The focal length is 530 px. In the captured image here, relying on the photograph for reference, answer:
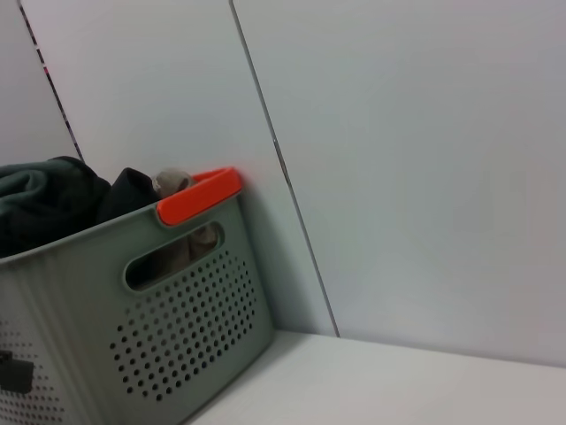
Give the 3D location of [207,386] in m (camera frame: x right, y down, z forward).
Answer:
(-0.075, 0.160, 0.499)

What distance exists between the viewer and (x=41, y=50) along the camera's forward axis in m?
0.74

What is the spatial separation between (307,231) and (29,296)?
0.807ft

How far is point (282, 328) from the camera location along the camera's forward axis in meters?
0.61

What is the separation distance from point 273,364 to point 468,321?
0.20 m

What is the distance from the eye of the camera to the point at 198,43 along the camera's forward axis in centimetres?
52.8

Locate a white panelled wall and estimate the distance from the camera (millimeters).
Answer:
(398, 159), 423 millimeters

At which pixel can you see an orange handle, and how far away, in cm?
(199,194), 48.6 cm

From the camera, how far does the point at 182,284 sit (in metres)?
0.48

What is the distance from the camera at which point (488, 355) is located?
438mm

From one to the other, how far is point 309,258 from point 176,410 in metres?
0.18

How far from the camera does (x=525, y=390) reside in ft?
1.26

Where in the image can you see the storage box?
[178,328]

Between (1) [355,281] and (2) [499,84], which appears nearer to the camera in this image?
(2) [499,84]

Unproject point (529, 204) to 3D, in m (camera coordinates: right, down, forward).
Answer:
(0.165, -0.006, 0.370)

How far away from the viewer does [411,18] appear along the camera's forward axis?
37.4cm

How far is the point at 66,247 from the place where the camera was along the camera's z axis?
398 millimetres

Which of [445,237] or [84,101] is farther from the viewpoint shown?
[84,101]

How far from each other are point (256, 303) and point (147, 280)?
0.13 m

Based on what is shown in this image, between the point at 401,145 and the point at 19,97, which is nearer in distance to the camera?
the point at 401,145
